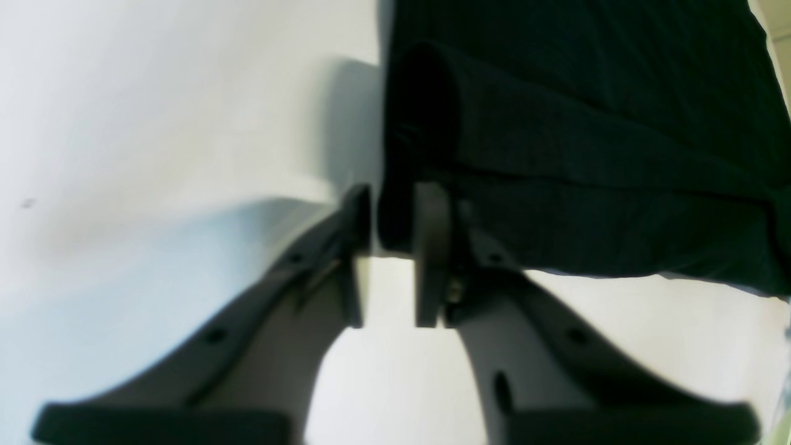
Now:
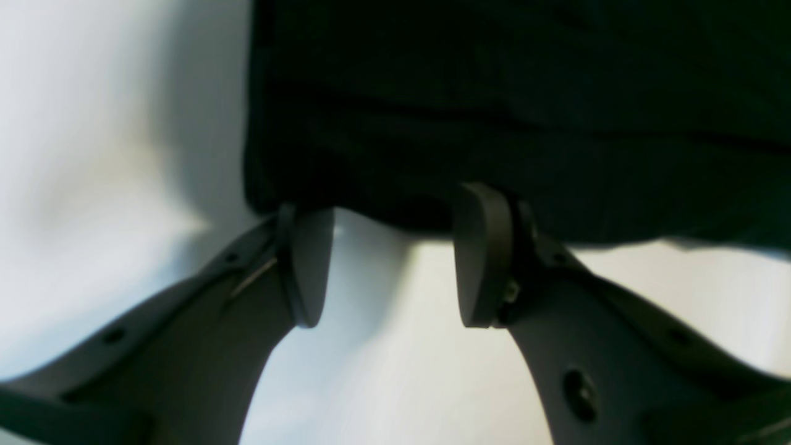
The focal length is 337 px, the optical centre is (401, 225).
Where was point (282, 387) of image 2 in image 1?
[379, 394]
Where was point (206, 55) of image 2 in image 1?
[369, 133]
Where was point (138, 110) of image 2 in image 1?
[323, 165]
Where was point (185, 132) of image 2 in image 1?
[348, 185]
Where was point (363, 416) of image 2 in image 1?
[430, 430]
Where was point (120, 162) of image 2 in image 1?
[305, 200]
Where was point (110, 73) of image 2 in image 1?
[310, 135]
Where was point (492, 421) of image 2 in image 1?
out of view
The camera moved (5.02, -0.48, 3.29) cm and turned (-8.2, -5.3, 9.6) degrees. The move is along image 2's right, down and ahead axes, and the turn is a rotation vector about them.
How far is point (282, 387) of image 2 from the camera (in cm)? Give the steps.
In image 1: (379, 394)
Lens distortion: small
Corrected for the turn = (379, 394) rotated by (8.2, 5.3, -9.6) degrees = (433, 336)
Shift in x = 433 - 282 = 151 px
Pixels from centre = 433 - 401 = 32 px
Depth = (focal length * move right - pixels from centre * move ahead) / shift = (337 * 5.02 - 32 * 3.29) / 151 = (1691.74 - 105.28) / 151 = 1586.46 / 151 = 10.5 cm
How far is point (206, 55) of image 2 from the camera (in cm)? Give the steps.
In image 1: (369, 133)
Lens distortion: small
Corrected for the turn = (369, 133) rotated by (8.2, 5.3, -9.6) degrees = (380, 84)
Shift in x = 380 - 206 = 174 px
Pixels from centre = 380 - 401 = -21 px
Depth = (focal length * move right - pixels from centre * move ahead) / shift = (337 * 5.02 - (-21) * 3.29) / 174 = (1691.74 - (-69.09)) / 174 = 1760.83 / 174 = 10.1 cm
